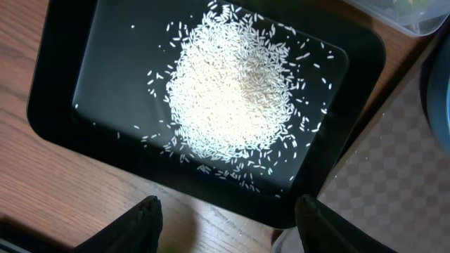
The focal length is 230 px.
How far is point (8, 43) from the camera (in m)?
0.232
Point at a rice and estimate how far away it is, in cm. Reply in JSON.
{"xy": [235, 98], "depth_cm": 22.2}
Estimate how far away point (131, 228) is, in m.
0.070
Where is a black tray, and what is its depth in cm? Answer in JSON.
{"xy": [63, 91], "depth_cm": 22.4}
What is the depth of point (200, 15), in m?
0.214
